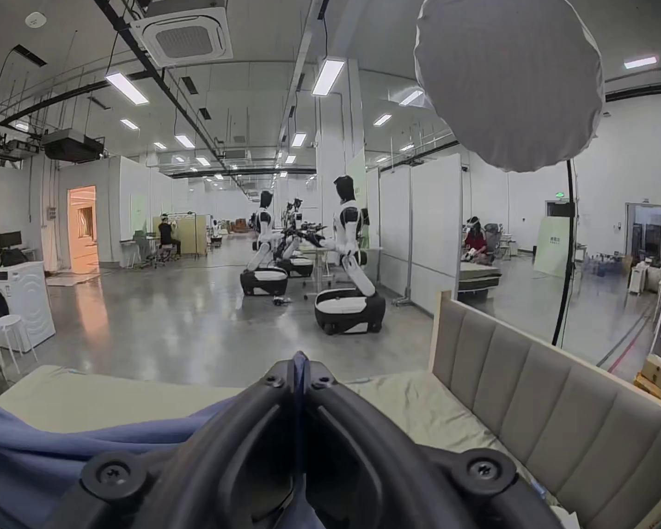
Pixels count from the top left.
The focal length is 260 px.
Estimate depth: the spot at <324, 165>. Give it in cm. It's roughly 591.6 centimetres from the lens.
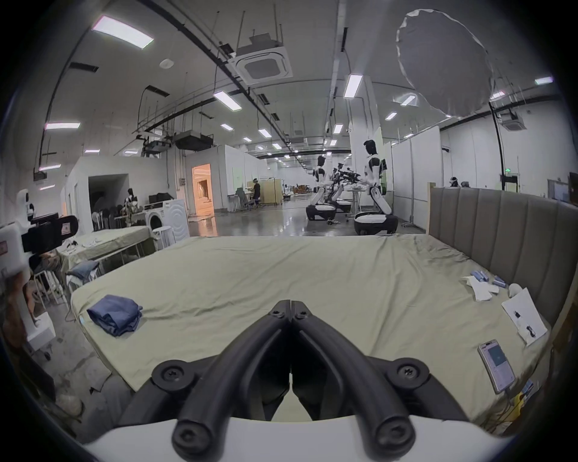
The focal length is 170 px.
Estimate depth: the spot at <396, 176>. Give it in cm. It's roughly 347.3 centimetres from the lens.
